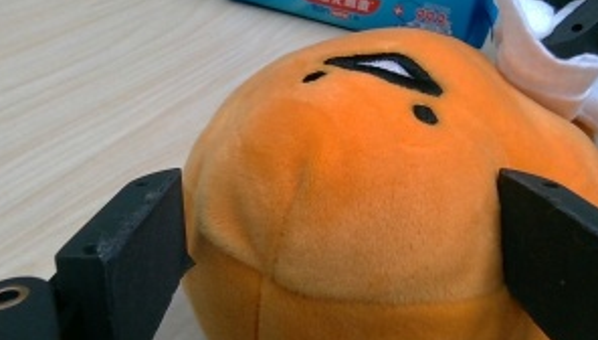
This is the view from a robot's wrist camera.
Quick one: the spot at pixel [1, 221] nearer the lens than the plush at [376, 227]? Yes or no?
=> no
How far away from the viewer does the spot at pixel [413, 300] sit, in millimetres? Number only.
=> 73
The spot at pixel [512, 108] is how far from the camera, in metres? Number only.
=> 0.112
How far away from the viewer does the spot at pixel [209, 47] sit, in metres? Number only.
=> 0.297
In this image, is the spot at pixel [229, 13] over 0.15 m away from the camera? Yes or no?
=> yes
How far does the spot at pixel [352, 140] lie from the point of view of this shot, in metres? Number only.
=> 0.081
